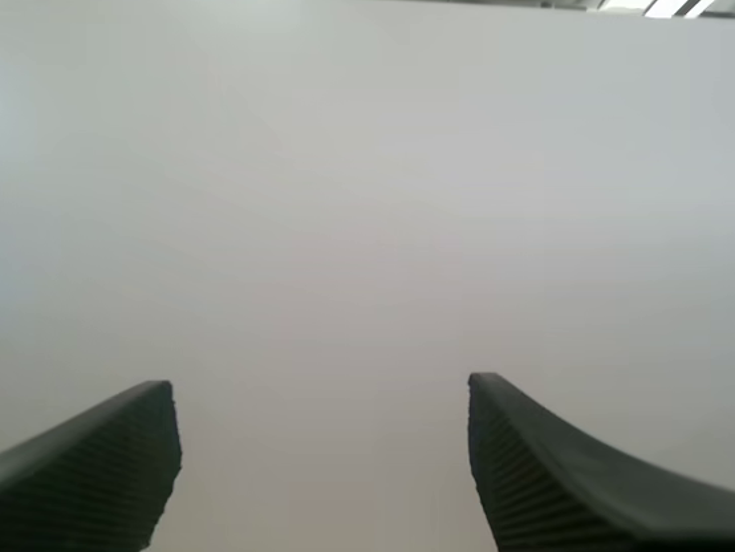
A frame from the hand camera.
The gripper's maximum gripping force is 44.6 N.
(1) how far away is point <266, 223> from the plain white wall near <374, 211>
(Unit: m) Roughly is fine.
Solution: 0.11 m
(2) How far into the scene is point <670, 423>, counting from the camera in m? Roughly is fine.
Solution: 0.53 m
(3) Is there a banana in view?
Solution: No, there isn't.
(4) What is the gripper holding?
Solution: Nothing can be seen between the gripper's fingers.
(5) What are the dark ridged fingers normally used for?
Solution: They are normally used for gripping and holding objects.
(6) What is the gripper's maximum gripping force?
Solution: 44.6 N
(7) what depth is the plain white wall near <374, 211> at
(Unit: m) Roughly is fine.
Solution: 0.54 m
